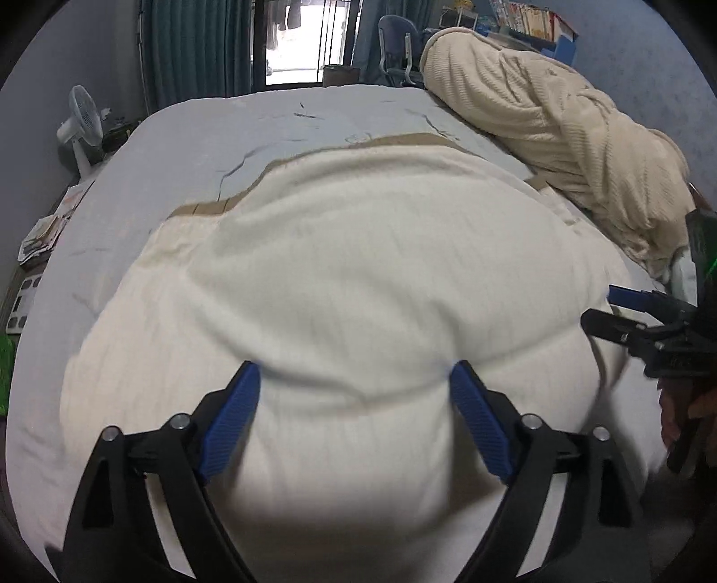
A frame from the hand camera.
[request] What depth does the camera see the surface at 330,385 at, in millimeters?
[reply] 122
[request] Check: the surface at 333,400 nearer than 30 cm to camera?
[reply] yes
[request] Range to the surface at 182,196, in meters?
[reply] 0.321
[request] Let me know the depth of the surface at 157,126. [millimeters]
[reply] 493
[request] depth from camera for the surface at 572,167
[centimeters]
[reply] 50.4
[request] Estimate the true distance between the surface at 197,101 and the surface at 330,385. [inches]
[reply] 36.0
